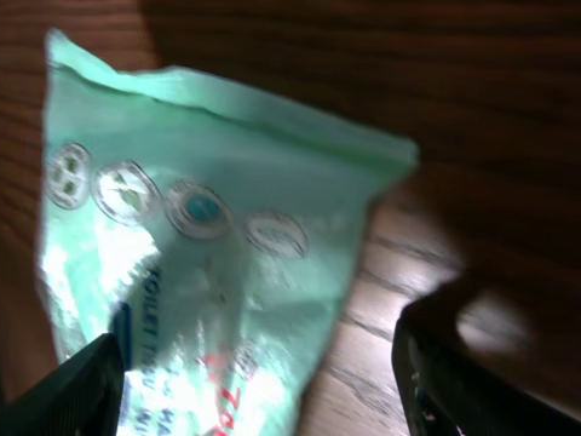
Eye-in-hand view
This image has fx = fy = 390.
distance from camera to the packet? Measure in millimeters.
80 mm
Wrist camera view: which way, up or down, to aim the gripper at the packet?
up
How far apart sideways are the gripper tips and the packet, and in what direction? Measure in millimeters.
7 mm to the left
